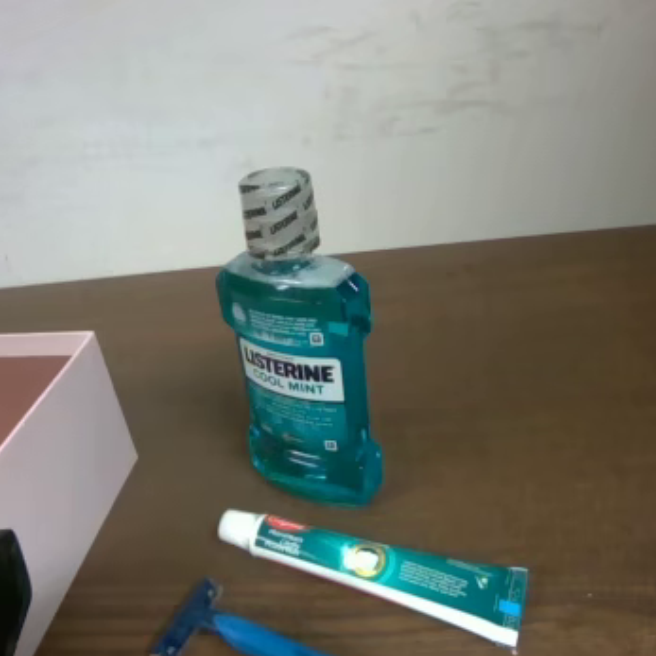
If the toothpaste tube and the blue mouthwash bottle at (293,293) are sorted by x with reverse=True, which ends up last, the toothpaste tube or the blue mouthwash bottle at (293,293)?
Options: the toothpaste tube | the blue mouthwash bottle
the blue mouthwash bottle
If the toothpaste tube gets towed away from the middle of the image, which side goes last, left or right?
Options: right | left
left
If y increases upward from the bottom of the image, is the y of the blue mouthwash bottle at (293,293) minus the y of the toothpaste tube negative or positive?
Options: positive | negative
positive
